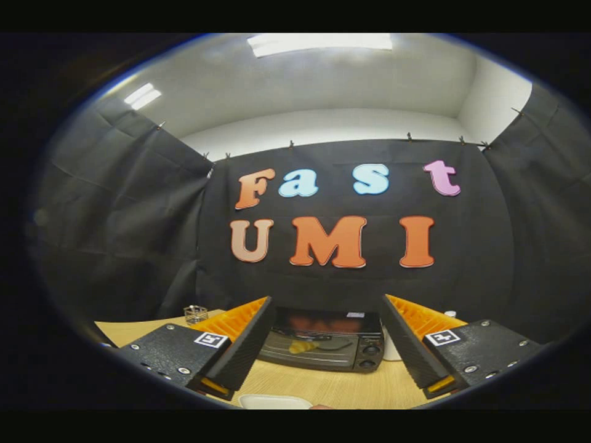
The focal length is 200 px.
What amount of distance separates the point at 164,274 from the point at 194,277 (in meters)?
0.220

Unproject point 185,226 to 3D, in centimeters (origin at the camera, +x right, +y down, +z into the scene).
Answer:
(-75.8, 3.6, 120.1)

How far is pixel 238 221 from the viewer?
116.7 cm

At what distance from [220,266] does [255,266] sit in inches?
10.40

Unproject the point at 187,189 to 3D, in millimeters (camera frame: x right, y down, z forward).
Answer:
(-791, -259, 1259)

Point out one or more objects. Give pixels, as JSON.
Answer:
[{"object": "wooden table", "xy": [323, 384]}, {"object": "black toaster oven", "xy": [323, 347]}, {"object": "small clear container", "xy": [195, 314]}, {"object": "white plate", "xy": [275, 402]}]

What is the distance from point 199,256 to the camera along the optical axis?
1.189m

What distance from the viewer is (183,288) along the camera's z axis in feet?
3.360

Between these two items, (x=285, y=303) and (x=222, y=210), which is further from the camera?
(x=222, y=210)

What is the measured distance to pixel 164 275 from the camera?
953mm

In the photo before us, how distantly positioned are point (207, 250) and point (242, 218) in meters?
0.343

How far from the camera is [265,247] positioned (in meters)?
1.054

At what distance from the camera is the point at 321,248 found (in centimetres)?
93.9

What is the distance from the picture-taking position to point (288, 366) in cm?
32.4

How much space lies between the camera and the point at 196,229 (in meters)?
1.269

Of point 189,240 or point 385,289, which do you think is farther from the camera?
point 189,240

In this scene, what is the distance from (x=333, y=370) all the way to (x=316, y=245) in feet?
2.290
